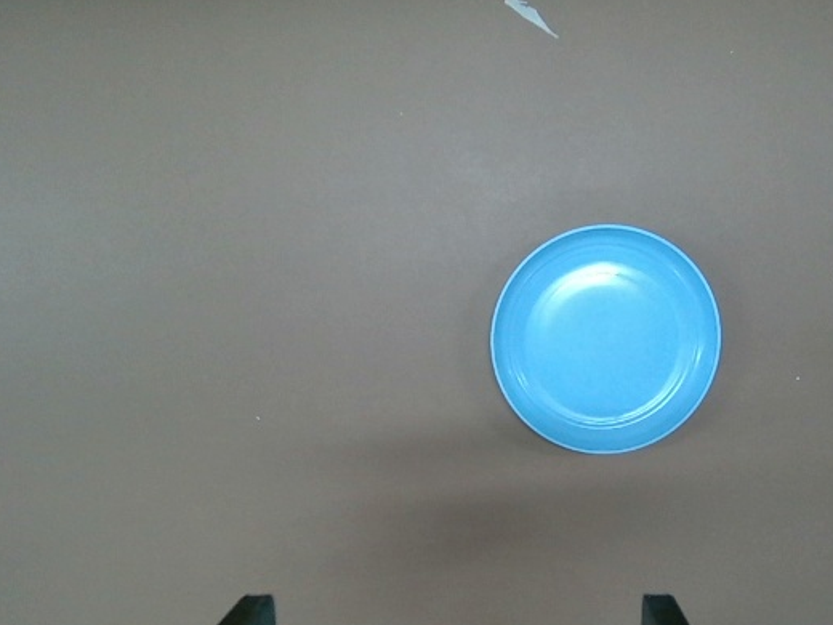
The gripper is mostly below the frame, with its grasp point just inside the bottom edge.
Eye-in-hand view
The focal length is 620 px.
Q: Robot: what's my move to the blue plate at (607,335) in my own frame, on all axes?
A: right: 105 millimeters, up: 62 millimeters and forward: 393 millimeters
